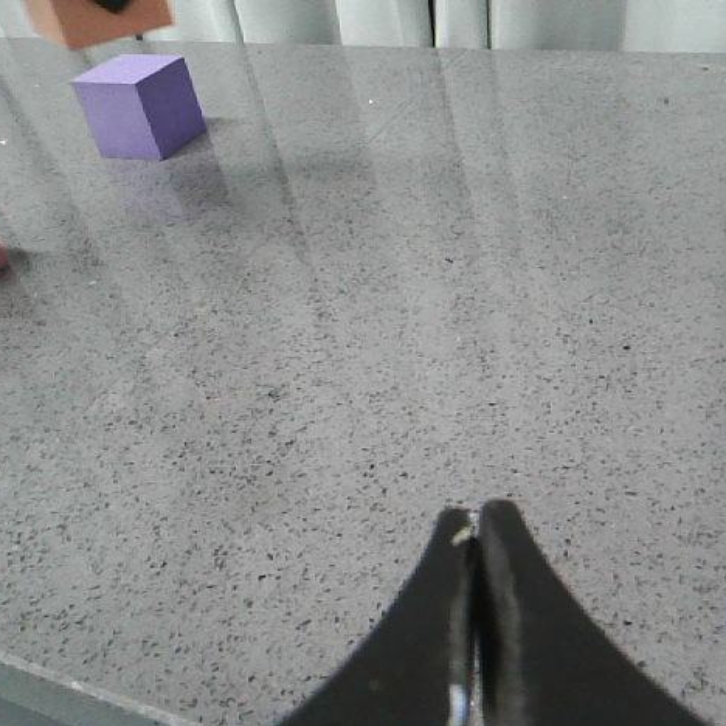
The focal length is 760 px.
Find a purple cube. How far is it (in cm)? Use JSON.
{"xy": [135, 96], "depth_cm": 56.0}
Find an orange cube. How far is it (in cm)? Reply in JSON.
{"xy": [78, 24], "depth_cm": 41.8}
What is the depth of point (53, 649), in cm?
26.7
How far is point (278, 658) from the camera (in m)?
0.26
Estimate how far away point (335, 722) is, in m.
0.06
